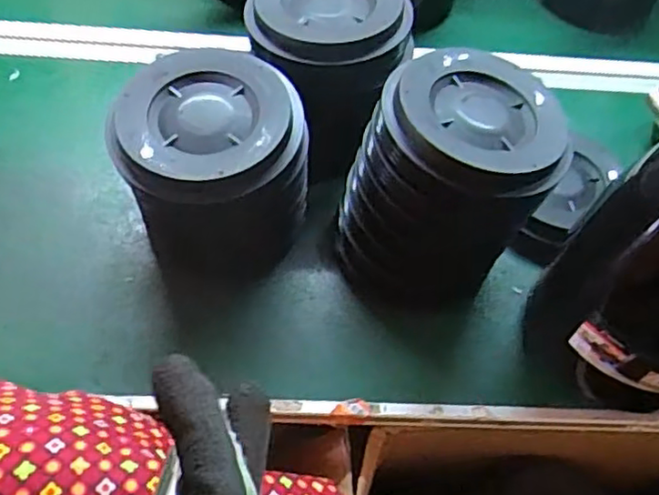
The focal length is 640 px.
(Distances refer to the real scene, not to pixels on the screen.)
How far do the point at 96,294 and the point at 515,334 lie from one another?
30.7 centimetres

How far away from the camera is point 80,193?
51.0 centimetres

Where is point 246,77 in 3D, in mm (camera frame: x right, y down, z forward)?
(-55, -111, 421)

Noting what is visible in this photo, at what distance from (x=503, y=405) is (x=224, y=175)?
24.3 centimetres

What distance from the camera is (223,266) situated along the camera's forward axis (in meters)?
0.482

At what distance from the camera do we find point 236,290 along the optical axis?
475 mm

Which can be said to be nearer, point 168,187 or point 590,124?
point 168,187

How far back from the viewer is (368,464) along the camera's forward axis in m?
0.441

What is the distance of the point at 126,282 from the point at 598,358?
0.326m

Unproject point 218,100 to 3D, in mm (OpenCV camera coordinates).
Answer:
(-72, -96, 417)

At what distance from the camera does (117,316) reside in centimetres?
45.2

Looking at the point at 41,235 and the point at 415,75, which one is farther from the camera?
the point at 41,235

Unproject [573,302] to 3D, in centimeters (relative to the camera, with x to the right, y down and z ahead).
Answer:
(16.0, 3.6, 42.0)

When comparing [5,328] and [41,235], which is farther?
[41,235]

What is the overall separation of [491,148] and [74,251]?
1.017ft

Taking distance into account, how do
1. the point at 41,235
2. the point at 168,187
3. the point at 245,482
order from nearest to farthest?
the point at 245,482 → the point at 168,187 → the point at 41,235

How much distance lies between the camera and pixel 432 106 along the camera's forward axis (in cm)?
39.8

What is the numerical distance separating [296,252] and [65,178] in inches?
7.82

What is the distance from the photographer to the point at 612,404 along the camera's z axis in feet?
1.421

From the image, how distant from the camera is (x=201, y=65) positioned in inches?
16.76

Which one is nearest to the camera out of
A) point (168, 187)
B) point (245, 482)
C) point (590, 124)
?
point (245, 482)

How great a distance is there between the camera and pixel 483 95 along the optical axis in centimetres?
40.9

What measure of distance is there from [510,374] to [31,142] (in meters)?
0.425
